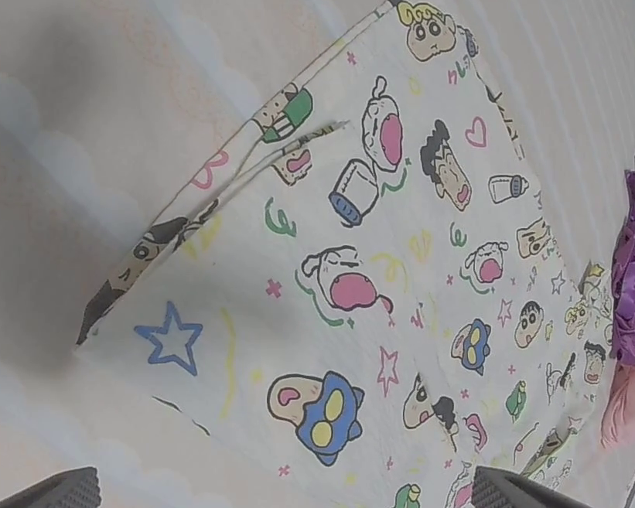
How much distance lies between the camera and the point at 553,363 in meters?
0.41

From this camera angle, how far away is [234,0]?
16.7 centimetres

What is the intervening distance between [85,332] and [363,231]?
0.14 meters

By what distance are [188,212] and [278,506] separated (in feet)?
0.51

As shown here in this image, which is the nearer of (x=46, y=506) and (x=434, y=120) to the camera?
(x=46, y=506)

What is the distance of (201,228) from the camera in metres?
0.15

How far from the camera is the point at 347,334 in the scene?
0.19m

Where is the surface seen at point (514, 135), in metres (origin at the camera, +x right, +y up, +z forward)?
(0.164, 0.099, 0.313)

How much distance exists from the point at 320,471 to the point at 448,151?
0.706 ft

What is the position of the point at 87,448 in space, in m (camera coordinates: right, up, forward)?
(-0.090, -0.075, 0.131)

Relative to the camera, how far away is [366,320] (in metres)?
0.20

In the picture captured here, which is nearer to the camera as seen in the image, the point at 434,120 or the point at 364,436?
the point at 364,436

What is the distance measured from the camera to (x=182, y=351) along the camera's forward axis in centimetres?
13.9

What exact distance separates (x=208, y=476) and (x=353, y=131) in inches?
7.04

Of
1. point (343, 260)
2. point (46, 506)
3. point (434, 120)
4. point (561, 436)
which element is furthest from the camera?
point (561, 436)

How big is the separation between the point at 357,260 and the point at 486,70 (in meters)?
0.21

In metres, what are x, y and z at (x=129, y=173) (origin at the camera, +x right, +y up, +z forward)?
(-0.071, 0.031, 0.142)

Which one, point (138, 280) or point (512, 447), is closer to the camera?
point (138, 280)

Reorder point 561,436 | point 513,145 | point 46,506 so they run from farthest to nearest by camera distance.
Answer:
point 561,436 > point 513,145 > point 46,506

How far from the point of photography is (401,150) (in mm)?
236

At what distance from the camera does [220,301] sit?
0.15 m

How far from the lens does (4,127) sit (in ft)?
0.37

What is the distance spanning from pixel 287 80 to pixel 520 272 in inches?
10.51
